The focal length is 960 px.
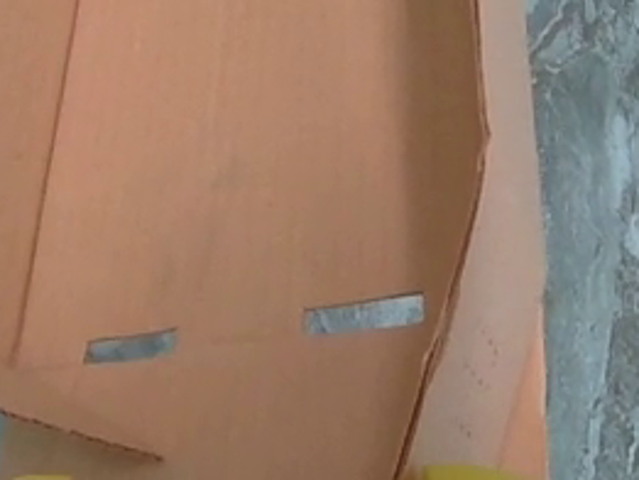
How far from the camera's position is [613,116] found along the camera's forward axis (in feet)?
1.27

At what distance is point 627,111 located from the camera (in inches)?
15.56

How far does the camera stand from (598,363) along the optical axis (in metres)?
0.37

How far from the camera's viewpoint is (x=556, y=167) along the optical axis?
35.9cm

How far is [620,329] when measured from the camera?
37.9cm
